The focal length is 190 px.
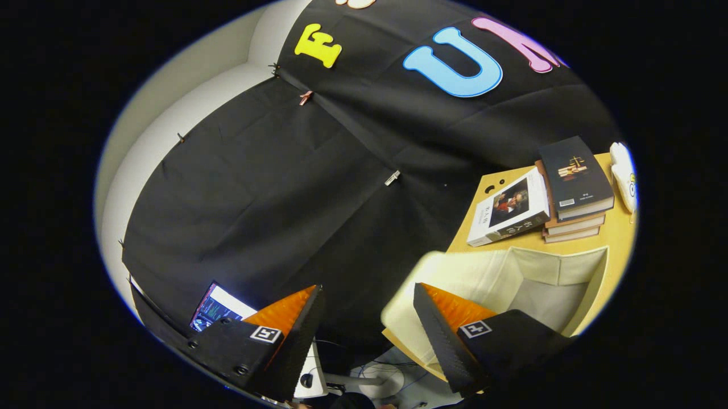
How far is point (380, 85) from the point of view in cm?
64.8

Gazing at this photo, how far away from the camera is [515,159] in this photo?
550mm

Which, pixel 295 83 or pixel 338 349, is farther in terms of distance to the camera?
pixel 295 83

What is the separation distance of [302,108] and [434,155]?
770 mm

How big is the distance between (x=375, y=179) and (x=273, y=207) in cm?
51.1

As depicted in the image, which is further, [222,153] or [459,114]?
[222,153]

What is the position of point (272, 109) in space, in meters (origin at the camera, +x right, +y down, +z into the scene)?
(-0.534, -0.648, 0.783)

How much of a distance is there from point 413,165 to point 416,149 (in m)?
0.098

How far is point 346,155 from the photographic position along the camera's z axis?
0.892m

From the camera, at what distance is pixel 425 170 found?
34.74 inches

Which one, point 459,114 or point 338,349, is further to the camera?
point 338,349

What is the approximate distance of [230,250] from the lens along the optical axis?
62.8 cm

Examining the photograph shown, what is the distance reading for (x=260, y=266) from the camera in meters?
0.673

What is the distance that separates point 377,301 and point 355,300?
0.115 m

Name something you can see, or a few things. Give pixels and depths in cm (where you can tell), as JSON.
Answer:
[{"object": "open storage box", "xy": [561, 278]}, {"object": "black cloth wall", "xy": [296, 187], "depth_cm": 78.0}]

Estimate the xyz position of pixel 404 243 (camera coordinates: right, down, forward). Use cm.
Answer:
(18.0, 18.7, 92.2)

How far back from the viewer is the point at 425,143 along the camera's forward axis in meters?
0.787

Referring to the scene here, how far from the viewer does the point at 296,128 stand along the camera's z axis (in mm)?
821
